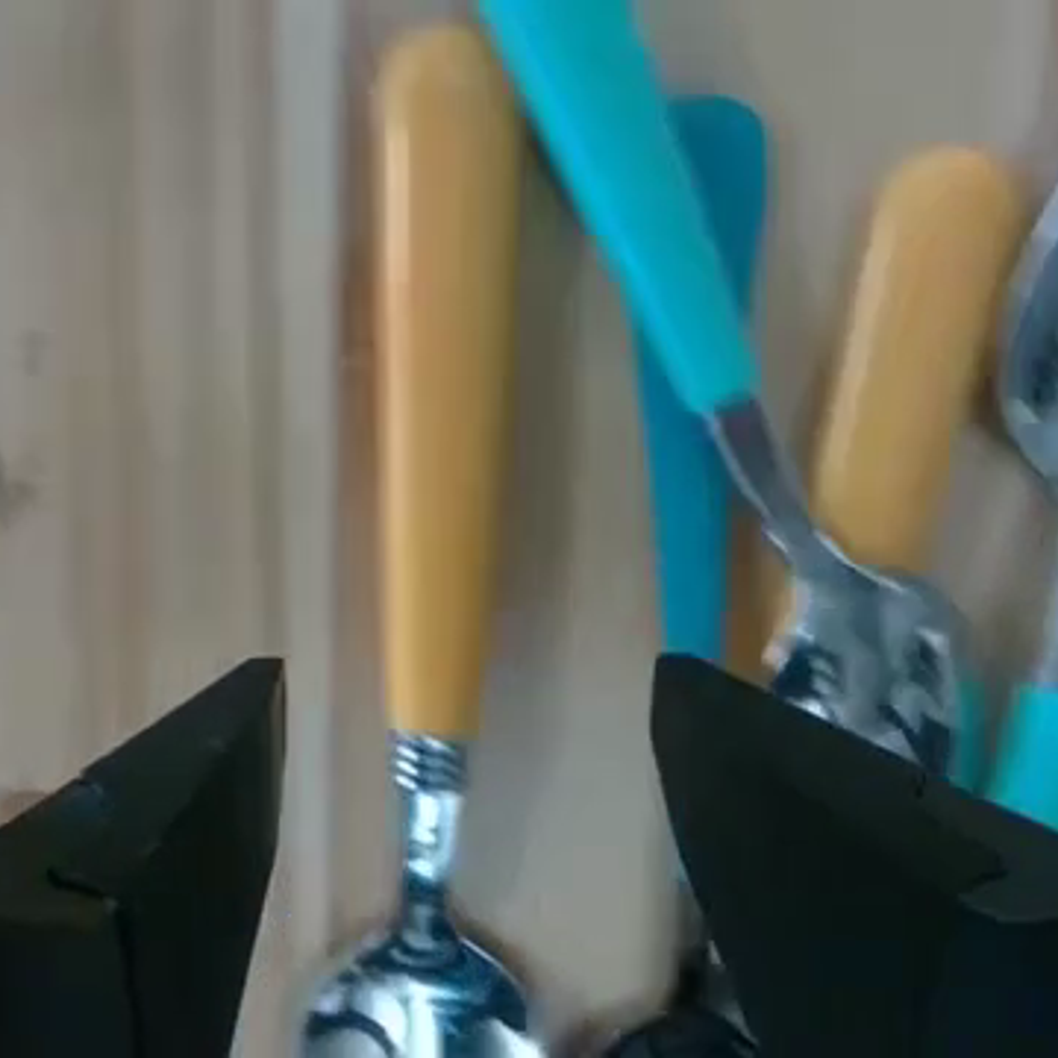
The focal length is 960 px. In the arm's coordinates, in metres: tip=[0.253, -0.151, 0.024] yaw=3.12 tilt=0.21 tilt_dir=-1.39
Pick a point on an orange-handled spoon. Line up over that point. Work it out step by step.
Orange-handled spoon: pixel (442, 501)
Spot straight below the gripper: (468, 627)
Offset right in the image ~ -0.004 m
Offset up in the image ~ 0.020 m
Image right, in the arm's axes = (cos(yaw), sin(yaw)) = (cos(3.12), sin(3.12)) = (-1.000, 0.022)
Image up, in the arm's axes = (-sin(yaw), cos(yaw)) = (-0.022, -1.000)
Move = offset right * image right + offset up * image up = -0.004 * (-1.000, 0.022) + 0.020 * (-0.022, -1.000) = (0.004, -0.020) m
Target = tip + move = (0.253, -0.151) + (0.004, -0.020) = (0.257, -0.171) m
Length of the move = sqrt(0.004**2 + (-0.020)**2) = 0.02040 m
Lined up already (within 0.02 m)? 0.02040 >= 0.02, so no
